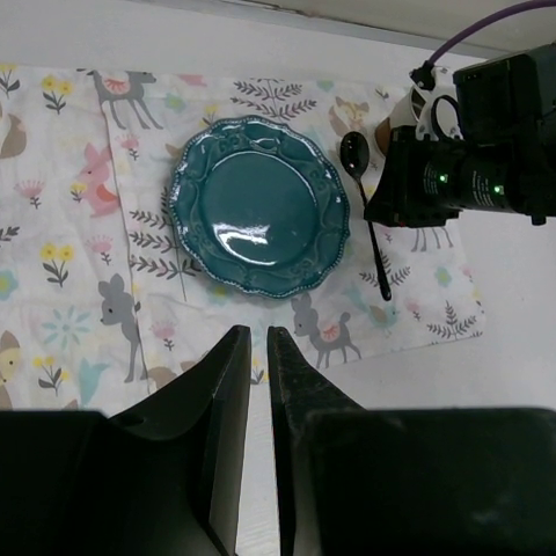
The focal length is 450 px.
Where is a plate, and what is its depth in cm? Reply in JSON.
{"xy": [260, 203], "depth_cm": 49.5}
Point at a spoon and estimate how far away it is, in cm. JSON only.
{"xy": [355, 147], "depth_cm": 55.3}
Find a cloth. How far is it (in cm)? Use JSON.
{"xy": [68, 151], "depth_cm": 43.4}
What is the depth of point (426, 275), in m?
0.569
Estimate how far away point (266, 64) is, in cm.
54.9
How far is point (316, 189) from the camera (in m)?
0.522
